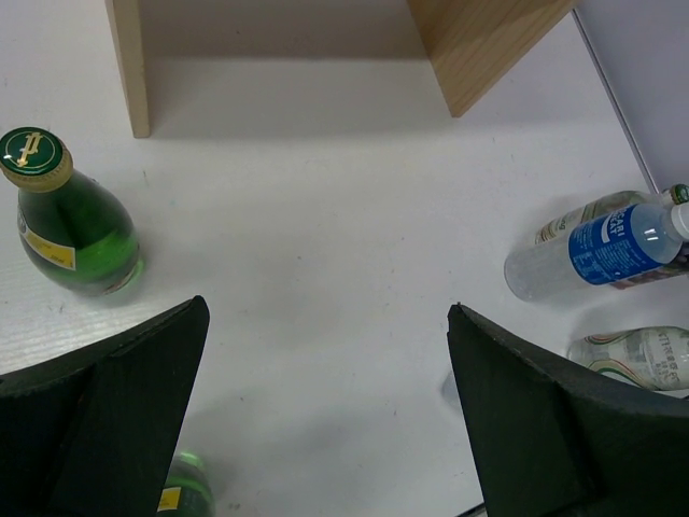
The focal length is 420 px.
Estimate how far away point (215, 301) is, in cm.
38.2
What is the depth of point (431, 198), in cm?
50.3
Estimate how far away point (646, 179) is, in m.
0.68
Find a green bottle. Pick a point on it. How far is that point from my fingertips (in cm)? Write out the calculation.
Where the fingertips would meet: pixel (326, 311), depth ≈ 14.9 cm
Green bottle: pixel (78, 234), depth ≈ 24.5 cm
Ahead = object depth - fingertip depth = 24.5 - 14.9 = 9.6 cm
Right of the fingertips ≈ -14.9 cm
Down from the fingertips ≈ -3.3 cm
Straight-line distance = √(ahead² + right² + down²) = √(9.6² + (-14.9)² + (-3.3)²) = 18.0 cm
